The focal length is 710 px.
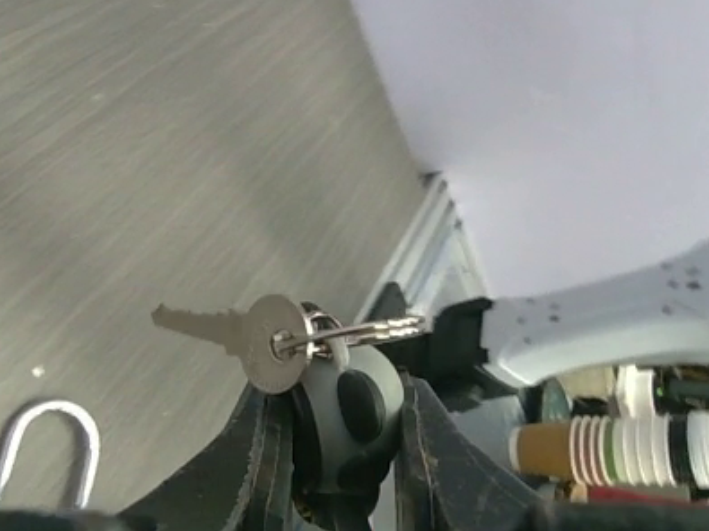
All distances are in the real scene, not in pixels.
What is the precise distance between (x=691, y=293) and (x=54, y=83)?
0.440m

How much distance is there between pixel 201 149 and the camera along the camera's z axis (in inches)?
20.38

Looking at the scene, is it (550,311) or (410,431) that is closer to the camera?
(410,431)

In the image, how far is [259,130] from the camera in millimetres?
581

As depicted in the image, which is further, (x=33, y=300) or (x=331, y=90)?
(x=331, y=90)

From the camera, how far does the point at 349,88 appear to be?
2.357 ft

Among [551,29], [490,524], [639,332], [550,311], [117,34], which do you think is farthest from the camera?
[551,29]

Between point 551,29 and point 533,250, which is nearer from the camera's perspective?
point 551,29

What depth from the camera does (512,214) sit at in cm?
89.0

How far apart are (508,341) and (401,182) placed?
11.00 inches

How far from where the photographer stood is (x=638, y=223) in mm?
834

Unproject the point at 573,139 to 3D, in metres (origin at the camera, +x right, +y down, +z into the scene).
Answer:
(0.248, -0.143, 0.802)

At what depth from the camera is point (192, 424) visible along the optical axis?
0.475m

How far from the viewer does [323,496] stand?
12.4cm

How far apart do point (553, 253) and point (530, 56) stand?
261 mm

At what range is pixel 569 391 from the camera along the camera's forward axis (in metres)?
1.216

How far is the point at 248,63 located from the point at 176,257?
0.189 meters

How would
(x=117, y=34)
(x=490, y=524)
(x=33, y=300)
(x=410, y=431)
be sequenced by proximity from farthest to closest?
(x=117, y=34)
(x=33, y=300)
(x=410, y=431)
(x=490, y=524)

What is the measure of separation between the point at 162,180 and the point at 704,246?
1.262 feet

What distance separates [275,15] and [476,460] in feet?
1.919

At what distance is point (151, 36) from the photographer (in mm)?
489

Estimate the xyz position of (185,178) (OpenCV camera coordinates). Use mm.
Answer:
(-118, -61, 499)

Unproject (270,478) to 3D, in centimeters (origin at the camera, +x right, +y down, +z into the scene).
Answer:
(-1.2, 3.0, 9.7)
